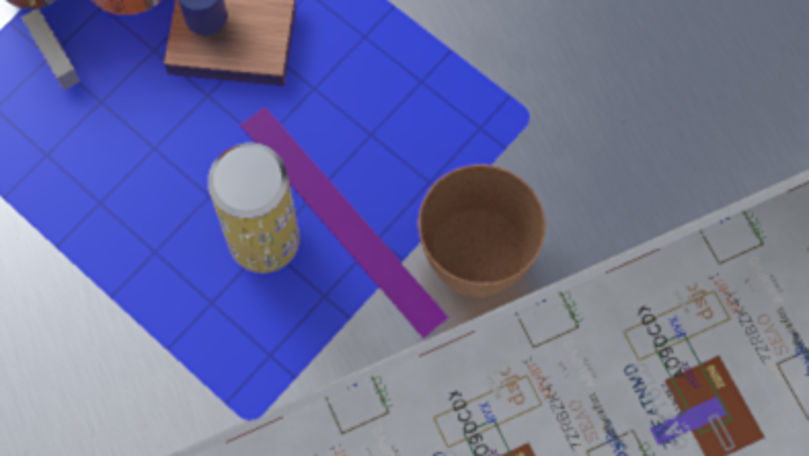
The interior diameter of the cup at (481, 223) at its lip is 0.085 m.
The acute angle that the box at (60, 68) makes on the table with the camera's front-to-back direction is 33°.
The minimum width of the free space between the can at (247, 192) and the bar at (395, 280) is 0.016 m.
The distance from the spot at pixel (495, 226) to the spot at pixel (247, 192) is 0.214 m.
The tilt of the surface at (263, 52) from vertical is 90°.
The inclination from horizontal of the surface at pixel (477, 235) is 0°.
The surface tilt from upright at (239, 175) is 90°.
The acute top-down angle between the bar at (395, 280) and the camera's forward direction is 41°.
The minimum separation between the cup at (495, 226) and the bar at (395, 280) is 0.014 m.
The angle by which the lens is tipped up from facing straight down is 18°.
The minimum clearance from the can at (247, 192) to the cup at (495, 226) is 0.087 m.
